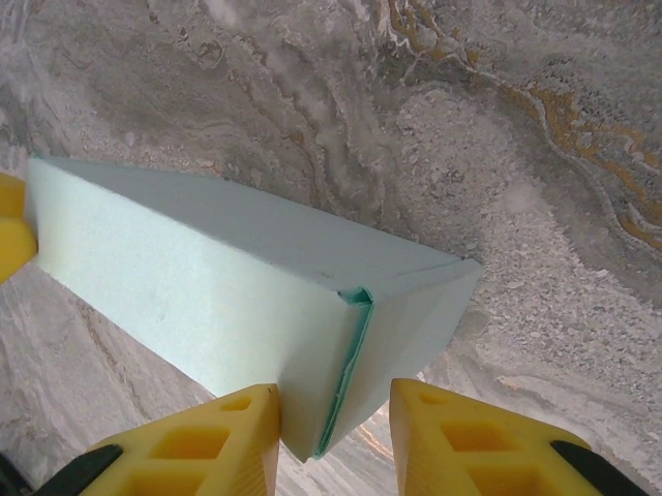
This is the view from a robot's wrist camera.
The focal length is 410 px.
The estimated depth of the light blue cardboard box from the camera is 0.096 meters.
